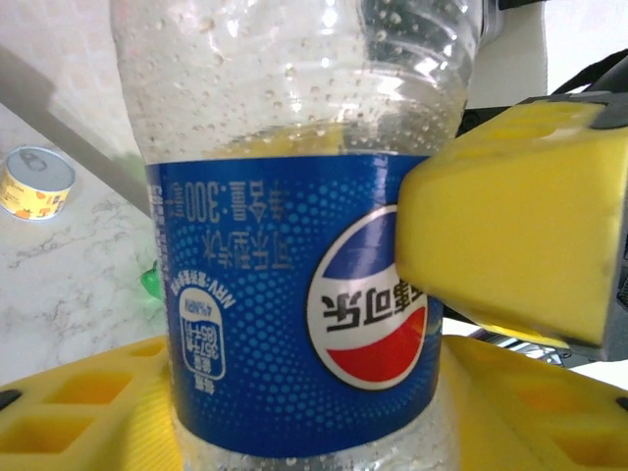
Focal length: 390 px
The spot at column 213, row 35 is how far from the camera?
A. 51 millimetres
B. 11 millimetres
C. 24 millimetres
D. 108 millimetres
A
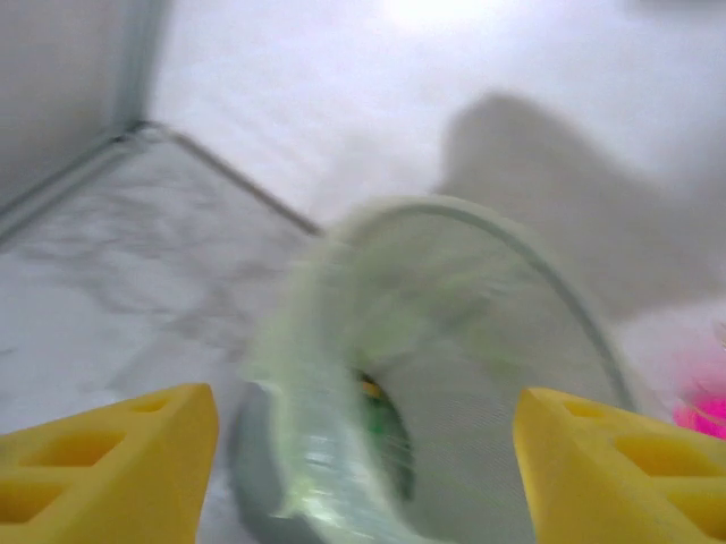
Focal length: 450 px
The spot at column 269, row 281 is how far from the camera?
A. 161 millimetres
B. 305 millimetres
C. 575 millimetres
C
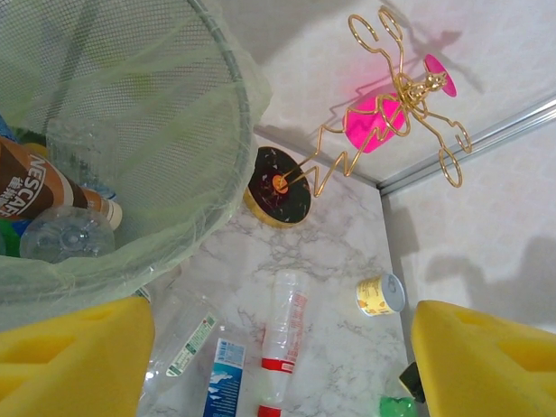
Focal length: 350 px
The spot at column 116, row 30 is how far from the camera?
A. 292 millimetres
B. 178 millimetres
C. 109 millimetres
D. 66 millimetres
A
